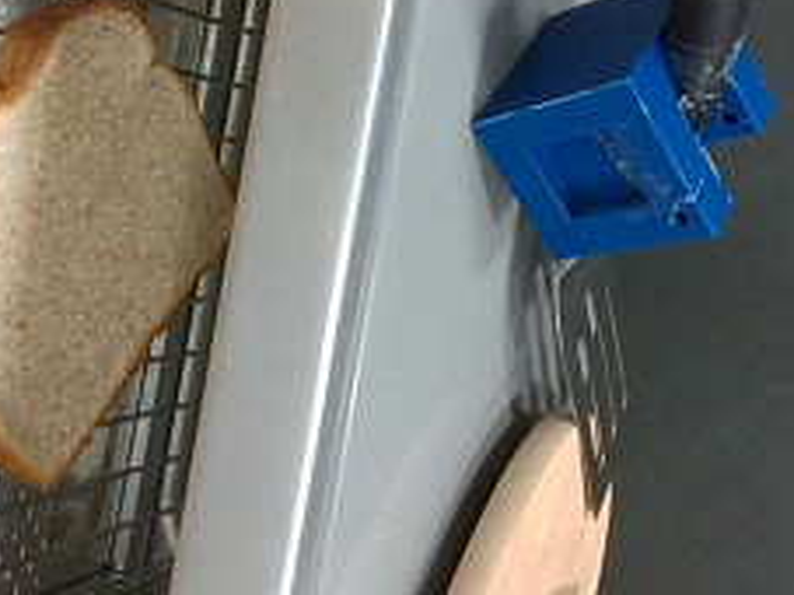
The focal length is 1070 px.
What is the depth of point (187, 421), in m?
0.457
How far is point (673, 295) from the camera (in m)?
0.494
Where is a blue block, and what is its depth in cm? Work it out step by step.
Position in the image: (585, 131)
Edges: (496, 160), (681, 109)
Size in pixels = √((681 − 496)² + (160 − 109)²) = 192 px
Real size ≈ 4.1 cm
Depth = focal length × real size / size in pixels = 1070 × 4.1 / 192 = 22.8 cm
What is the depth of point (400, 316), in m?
0.223
